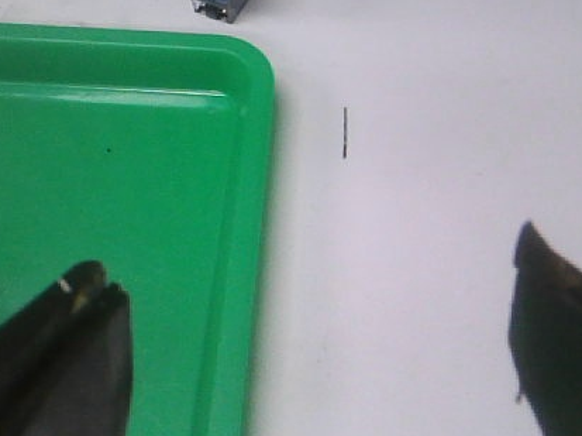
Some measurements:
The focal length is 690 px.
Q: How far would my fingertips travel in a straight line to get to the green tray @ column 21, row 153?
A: roughly 12.8 inches
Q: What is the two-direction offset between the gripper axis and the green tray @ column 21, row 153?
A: left 6.5 inches and down 3.5 inches
